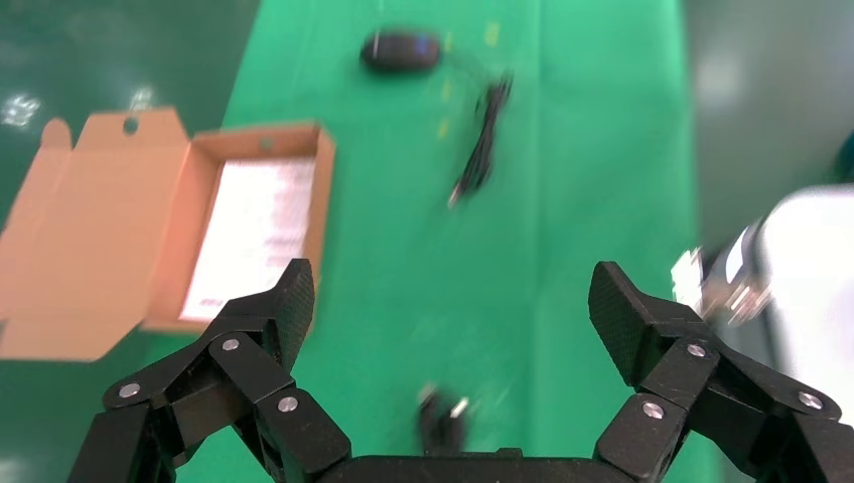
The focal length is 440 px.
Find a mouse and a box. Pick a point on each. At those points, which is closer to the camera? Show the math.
Mouse: at (399, 50), depth ≈ 54.1 cm
Box: at (105, 230), depth ≈ 48.7 cm
Depths: 48.7 < 54.1
Closer: box
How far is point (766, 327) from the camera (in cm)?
38.1
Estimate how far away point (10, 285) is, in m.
0.486
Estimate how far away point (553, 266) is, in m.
0.439
